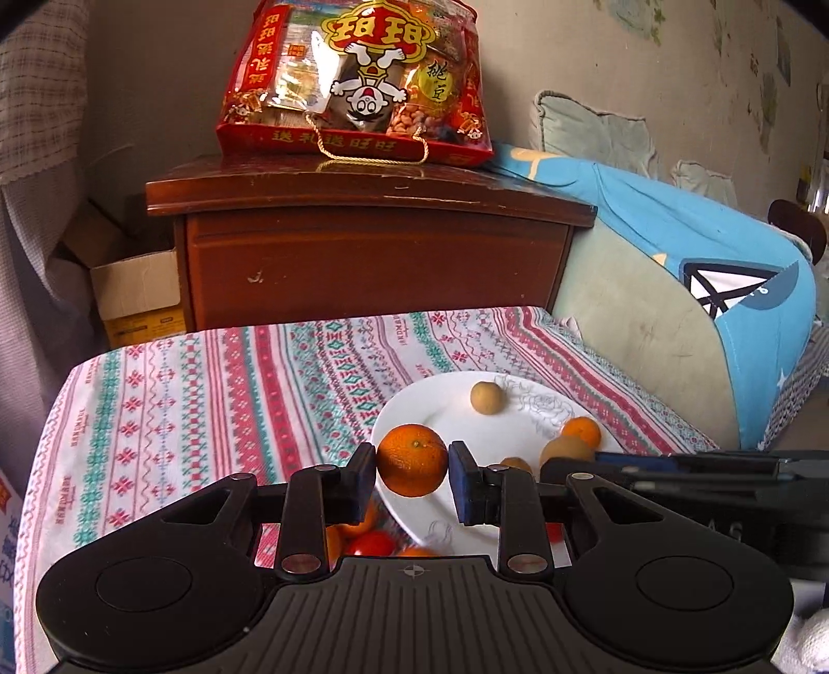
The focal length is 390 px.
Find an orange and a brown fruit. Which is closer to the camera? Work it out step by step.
Orange: at (413, 459), depth ≈ 14.8 cm
Brown fruit: at (487, 398), depth ≈ 30.4 cm
Depths: 14.8 < 30.4
Closer: orange
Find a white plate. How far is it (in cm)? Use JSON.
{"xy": [533, 417], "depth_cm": 32.2}
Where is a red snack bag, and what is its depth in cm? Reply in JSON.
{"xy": [369, 78], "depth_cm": 41.2}
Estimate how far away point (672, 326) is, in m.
0.356
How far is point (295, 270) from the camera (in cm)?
33.7
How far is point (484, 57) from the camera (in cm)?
61.8
